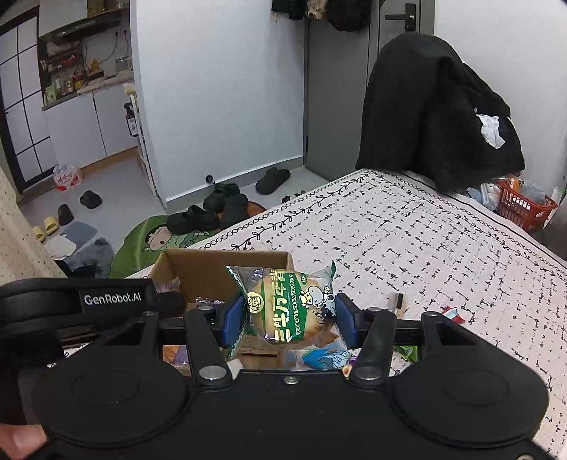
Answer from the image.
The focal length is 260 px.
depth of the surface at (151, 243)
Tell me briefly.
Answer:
42.3 inches from the camera.
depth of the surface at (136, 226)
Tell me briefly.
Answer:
46.1 inches from the camera.
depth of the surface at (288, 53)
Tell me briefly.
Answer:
47.0 inches from the camera.
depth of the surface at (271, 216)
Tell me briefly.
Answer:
18.0 inches from the camera.
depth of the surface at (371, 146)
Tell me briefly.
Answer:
22.6 inches from the camera.
